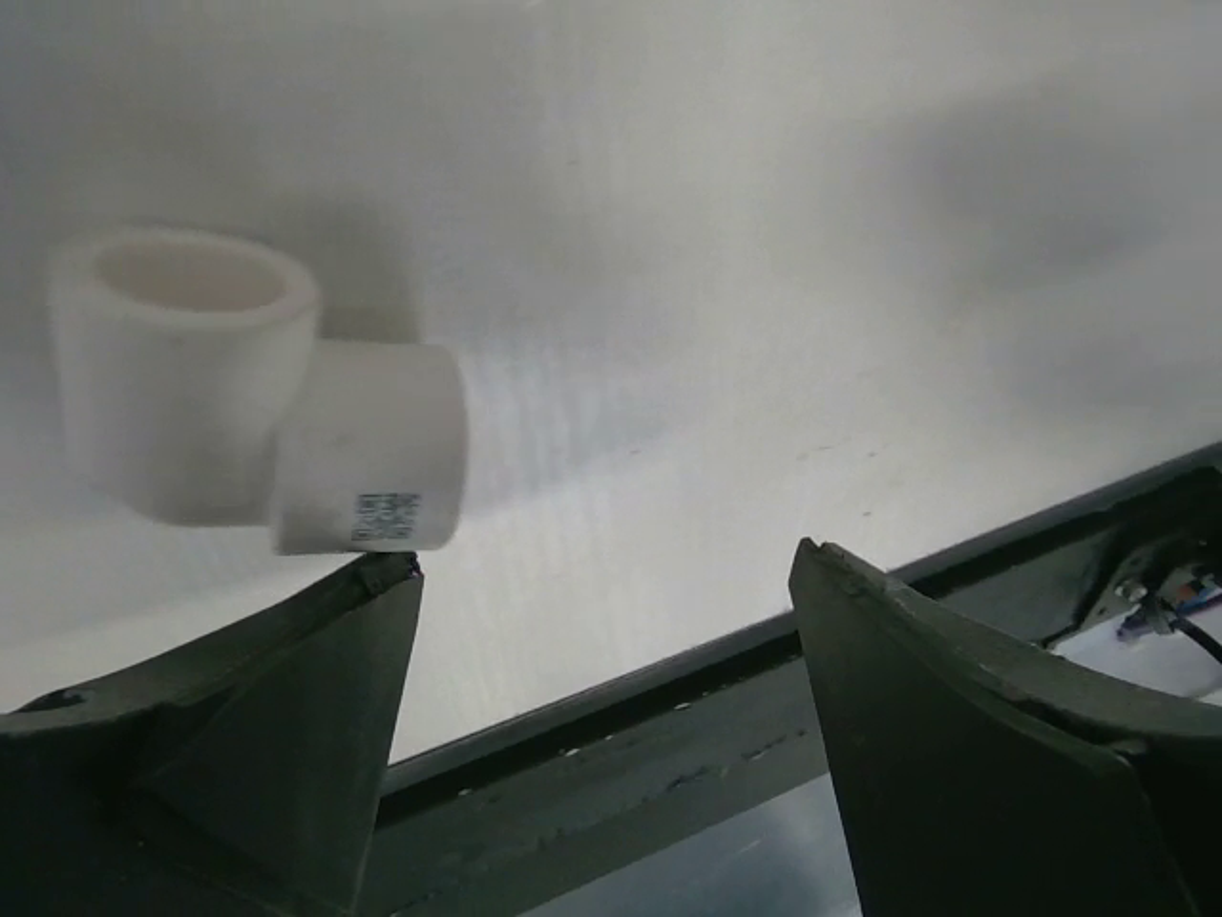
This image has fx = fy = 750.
Determine the length of the white fitting at pixel (184,325). Measure in centimeters. No need to be exact.
Answer: approximately 4 centimeters
Depth estimate for the white fitting at pixel (184,325), please. Measure in centimeters. No need to be exact.
Answer: approximately 9 centimeters
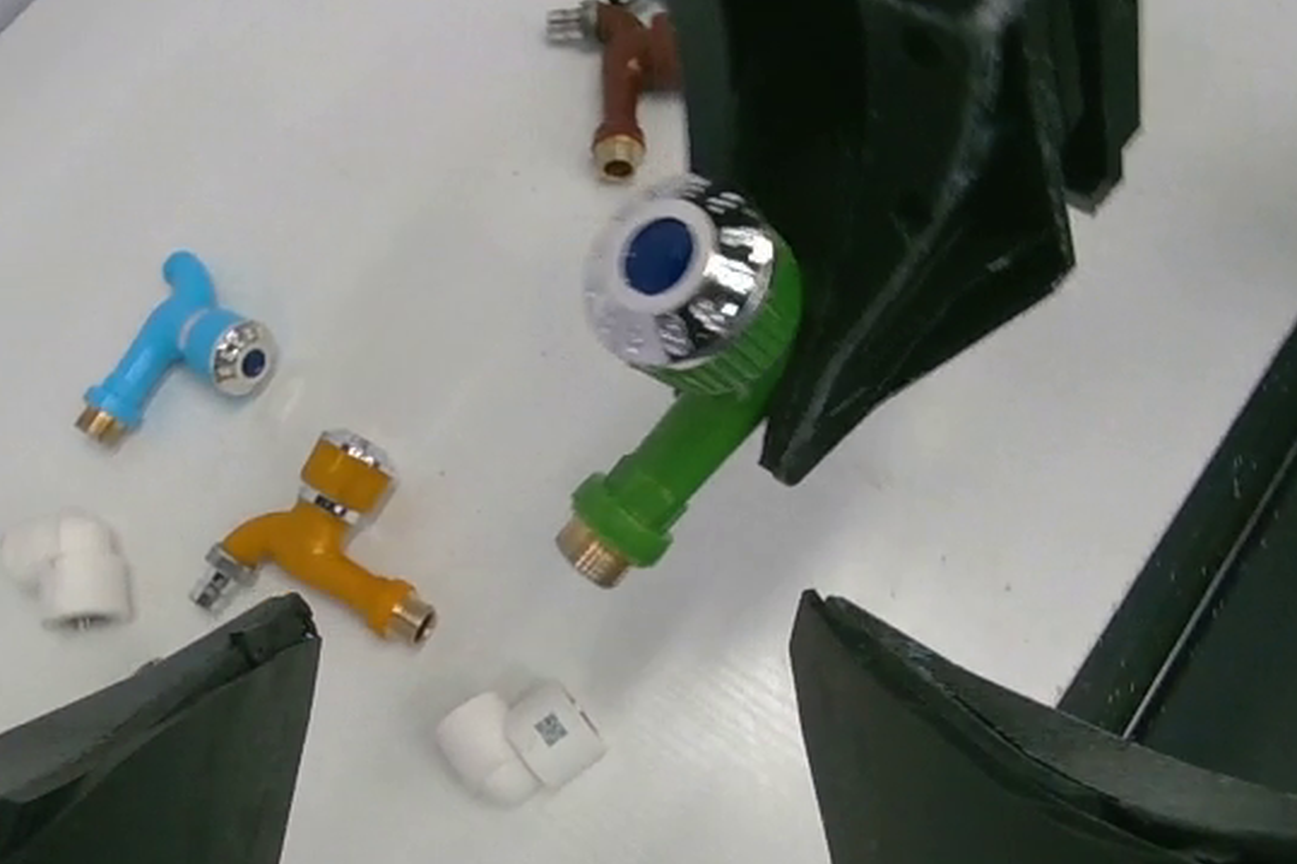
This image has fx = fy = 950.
Depth estimate for the blue faucet at pixel (227,347), please. Measure in centimeters. No need to be exact.
Answer: approximately 45 centimeters
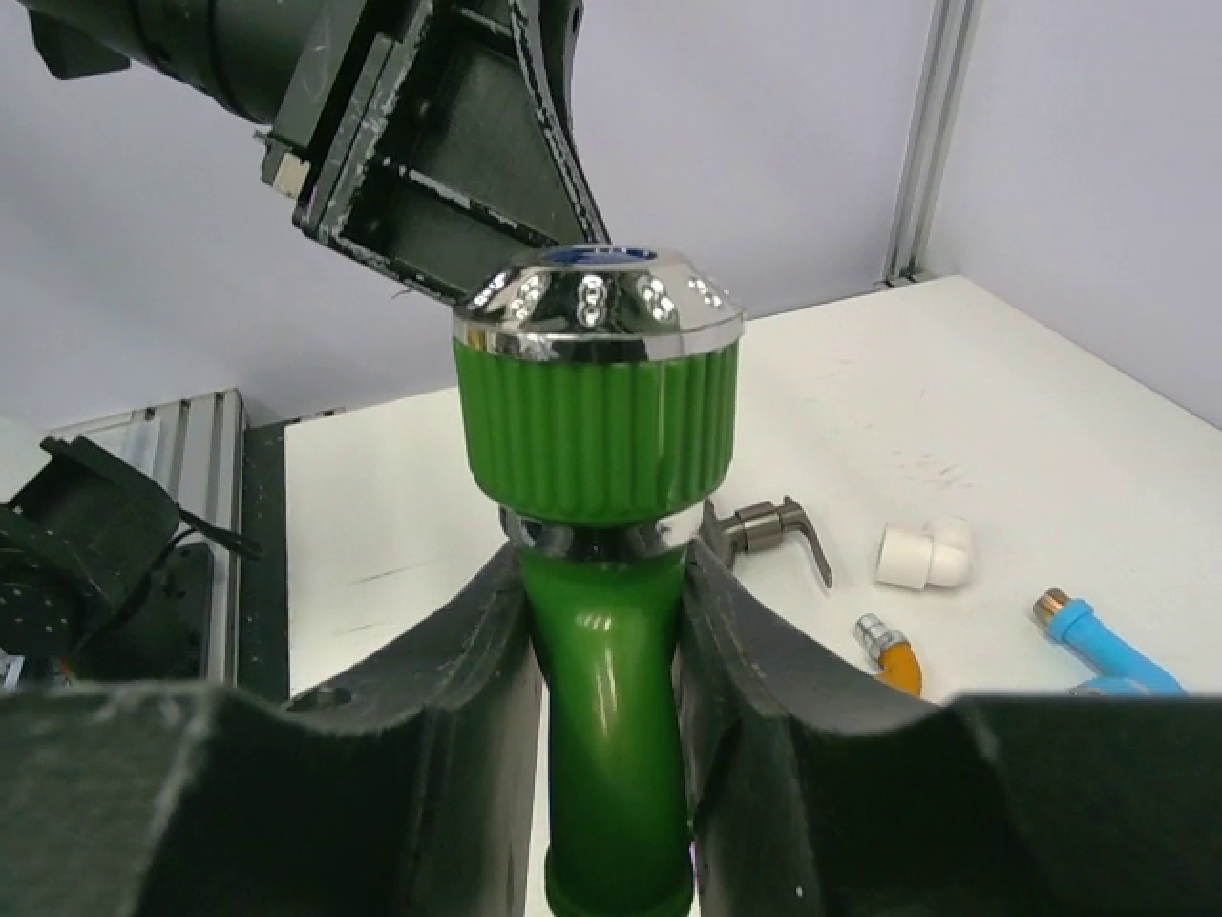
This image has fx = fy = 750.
Depth estimate for the white elbow fitting at pixel (923,558), please. Measure in centimeters. No need to be exact.
Answer: approximately 45 centimeters
